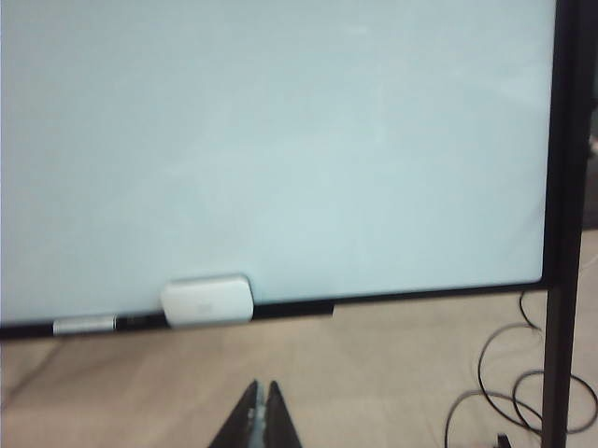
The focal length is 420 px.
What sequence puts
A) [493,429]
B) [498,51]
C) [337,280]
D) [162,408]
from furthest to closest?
1. [162,408]
2. [493,429]
3. [337,280]
4. [498,51]

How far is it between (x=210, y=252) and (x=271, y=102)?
0.23 m

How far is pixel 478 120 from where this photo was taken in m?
0.49

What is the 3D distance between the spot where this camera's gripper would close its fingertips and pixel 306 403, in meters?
1.37

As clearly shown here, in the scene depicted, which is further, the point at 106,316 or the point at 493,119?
the point at 106,316

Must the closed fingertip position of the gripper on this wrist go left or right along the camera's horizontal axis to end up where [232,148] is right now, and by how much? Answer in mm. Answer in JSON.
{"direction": "left", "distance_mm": 82}

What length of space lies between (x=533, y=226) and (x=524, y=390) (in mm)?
925

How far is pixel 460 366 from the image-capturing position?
1374 mm

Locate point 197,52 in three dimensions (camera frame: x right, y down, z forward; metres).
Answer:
(-0.124, -0.198, 0.496)

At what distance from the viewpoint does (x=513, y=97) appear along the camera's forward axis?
477mm

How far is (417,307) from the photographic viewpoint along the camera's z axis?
1708 millimetres

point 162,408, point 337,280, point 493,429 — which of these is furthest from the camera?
point 162,408

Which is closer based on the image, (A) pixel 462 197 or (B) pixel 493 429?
(A) pixel 462 197

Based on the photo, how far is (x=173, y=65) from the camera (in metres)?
0.51

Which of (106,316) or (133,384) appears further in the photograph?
(133,384)

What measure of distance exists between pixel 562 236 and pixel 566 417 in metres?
0.30

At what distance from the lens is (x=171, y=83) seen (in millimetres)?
514

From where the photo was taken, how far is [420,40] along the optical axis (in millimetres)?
465

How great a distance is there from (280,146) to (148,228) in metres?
0.23

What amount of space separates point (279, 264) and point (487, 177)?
0.29 meters

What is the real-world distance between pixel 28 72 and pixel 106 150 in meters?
0.13

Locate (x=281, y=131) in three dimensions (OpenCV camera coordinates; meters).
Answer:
(-0.028, -0.113, 0.521)

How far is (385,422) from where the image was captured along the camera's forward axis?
1.23 meters

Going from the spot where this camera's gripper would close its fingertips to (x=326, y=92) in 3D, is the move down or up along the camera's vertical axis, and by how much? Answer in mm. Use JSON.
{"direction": "up", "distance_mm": 189}

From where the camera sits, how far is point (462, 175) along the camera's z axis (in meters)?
0.52

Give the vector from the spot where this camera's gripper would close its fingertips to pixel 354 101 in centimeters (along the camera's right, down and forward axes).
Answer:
(6.8, -17.9, 40.2)

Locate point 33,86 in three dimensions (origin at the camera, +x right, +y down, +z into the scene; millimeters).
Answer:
(-340, -171, 535)
